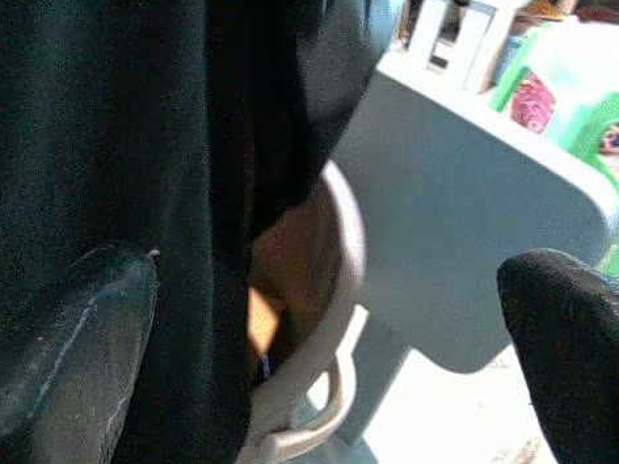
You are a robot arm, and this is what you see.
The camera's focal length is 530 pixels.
pixel (479, 164) range from camera ... 13.6 inches
d(pixel (479, 164), pixel (321, 371)) ... 6.8 inches
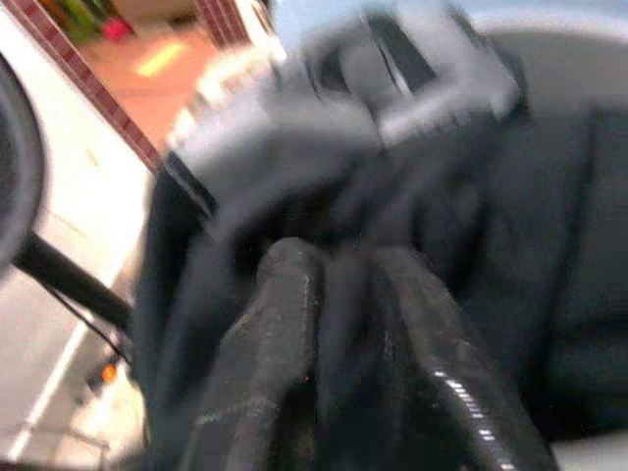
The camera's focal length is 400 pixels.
pixel (323, 78) range from camera ... 8.8 inches
d(pixel (268, 78), pixel (287, 252)) ... 6.0 inches
